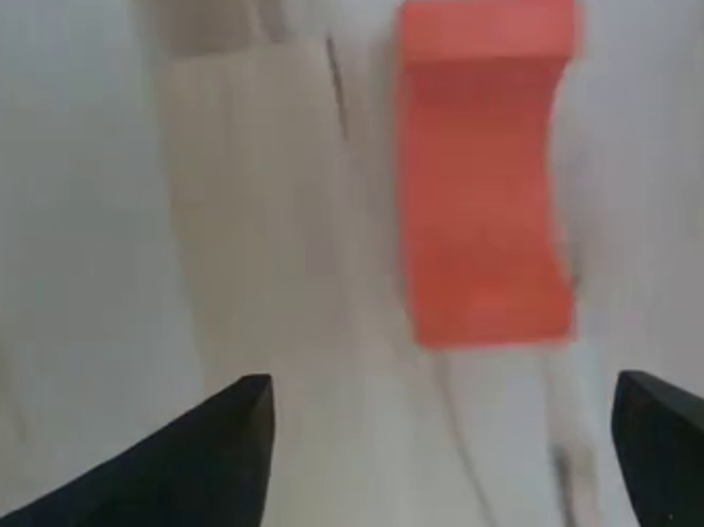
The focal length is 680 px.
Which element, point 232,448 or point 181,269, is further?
point 181,269

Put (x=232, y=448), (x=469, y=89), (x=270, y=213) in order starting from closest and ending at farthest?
1. (x=232, y=448)
2. (x=469, y=89)
3. (x=270, y=213)

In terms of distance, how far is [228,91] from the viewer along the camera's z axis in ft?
0.448

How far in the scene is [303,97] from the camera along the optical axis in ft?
0.448

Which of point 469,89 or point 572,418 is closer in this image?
point 469,89

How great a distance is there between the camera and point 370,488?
0.506ft

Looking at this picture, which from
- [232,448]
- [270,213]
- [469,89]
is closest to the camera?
[232,448]

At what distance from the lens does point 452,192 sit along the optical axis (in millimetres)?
124

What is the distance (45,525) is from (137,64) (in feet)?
0.324

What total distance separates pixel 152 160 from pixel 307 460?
2.88 inches

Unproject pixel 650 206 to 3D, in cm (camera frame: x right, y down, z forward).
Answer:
(6.2, -1.2, 14.0)

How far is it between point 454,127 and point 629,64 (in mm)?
42

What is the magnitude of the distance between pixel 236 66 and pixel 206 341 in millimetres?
57

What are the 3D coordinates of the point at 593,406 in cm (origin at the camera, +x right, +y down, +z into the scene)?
(5.4, 3.2, 14.9)

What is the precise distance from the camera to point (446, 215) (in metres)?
0.123

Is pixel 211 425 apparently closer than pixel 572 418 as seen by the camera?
Yes

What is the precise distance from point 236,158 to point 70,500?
3.37 inches

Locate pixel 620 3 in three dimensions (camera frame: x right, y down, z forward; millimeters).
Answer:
(52, -51, 132)

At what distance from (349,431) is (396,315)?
29 mm

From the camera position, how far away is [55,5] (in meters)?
0.134

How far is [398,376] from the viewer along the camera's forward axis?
0.148 meters

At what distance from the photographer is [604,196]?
139 mm

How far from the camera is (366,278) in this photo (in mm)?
144
